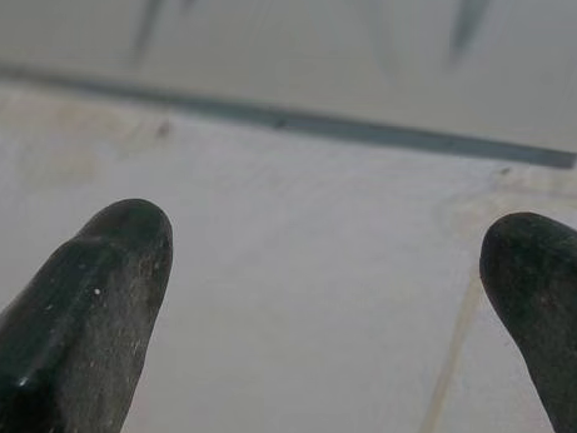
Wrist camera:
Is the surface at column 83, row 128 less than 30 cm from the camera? yes
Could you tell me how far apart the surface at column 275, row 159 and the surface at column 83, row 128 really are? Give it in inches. 3.5 in
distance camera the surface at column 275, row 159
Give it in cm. 23.6 cm
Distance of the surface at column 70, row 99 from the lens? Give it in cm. 21.9 cm
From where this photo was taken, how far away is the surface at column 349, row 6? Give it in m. 0.205 m
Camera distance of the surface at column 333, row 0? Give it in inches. 8.0 in
